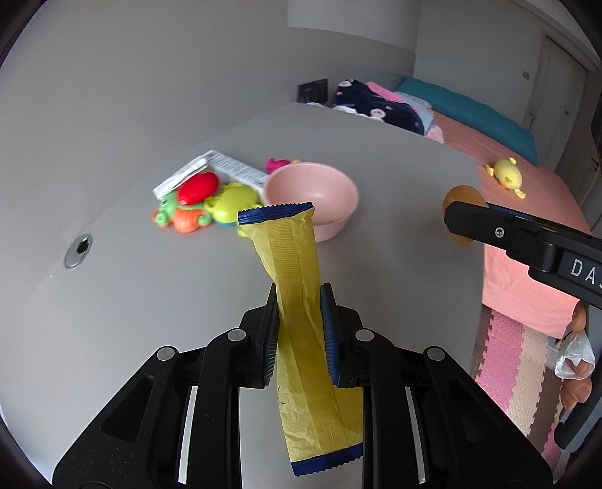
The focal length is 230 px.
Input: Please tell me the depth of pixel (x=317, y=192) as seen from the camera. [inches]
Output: 9.7
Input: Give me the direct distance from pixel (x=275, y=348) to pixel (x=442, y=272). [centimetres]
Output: 19.7
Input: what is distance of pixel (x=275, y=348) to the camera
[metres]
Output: 0.087
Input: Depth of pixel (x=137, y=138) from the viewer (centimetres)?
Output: 27.2
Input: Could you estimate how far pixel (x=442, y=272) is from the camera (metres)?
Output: 0.208
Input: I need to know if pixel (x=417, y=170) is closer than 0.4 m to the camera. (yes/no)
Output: yes
